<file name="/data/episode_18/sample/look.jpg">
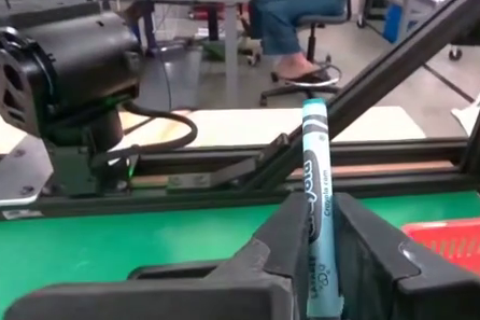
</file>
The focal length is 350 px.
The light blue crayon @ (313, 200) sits 0.4 inches from the gripper's fingertips.
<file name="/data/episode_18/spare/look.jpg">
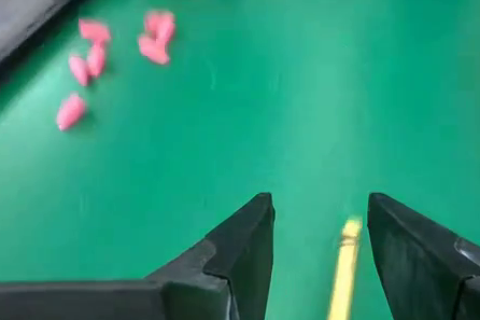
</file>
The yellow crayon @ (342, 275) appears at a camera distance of 7.0 inches.
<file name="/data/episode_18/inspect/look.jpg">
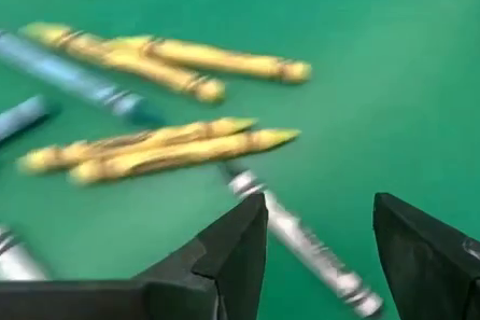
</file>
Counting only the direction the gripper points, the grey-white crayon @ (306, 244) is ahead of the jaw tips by 1.3 inches.
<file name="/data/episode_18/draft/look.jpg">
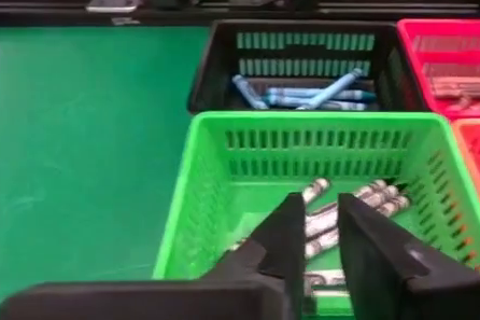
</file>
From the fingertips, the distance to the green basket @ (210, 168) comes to 4.6 inches.
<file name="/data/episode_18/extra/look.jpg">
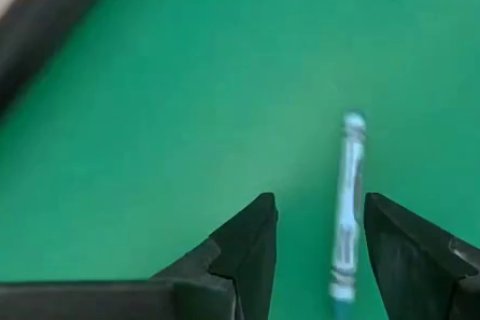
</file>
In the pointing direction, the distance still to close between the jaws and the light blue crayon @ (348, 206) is 1.6 inches.
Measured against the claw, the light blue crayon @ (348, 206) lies right.
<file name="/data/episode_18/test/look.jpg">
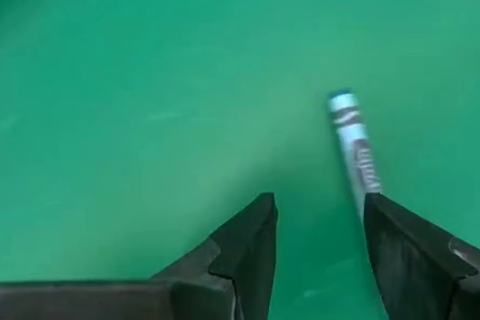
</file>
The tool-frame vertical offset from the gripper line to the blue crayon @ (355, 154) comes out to 0.4 inches up.
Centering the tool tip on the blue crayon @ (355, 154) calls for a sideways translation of 0.6 inches right.
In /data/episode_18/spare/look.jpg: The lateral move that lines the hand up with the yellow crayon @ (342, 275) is 0.7 inches right.
